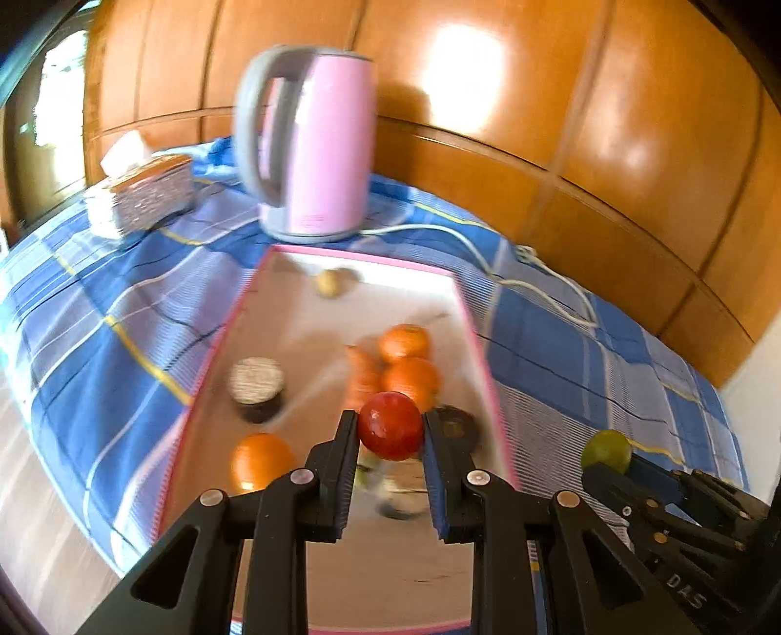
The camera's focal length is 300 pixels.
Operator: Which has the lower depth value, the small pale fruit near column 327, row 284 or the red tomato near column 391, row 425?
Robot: The red tomato
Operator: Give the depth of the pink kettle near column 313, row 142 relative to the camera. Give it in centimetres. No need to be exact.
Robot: ~25 cm
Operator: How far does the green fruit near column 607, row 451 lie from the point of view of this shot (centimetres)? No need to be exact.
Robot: ~12 cm
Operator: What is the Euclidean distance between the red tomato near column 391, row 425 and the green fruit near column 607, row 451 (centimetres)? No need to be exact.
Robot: ~12 cm
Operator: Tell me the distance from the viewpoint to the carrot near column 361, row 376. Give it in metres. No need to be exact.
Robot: ~0.19 m
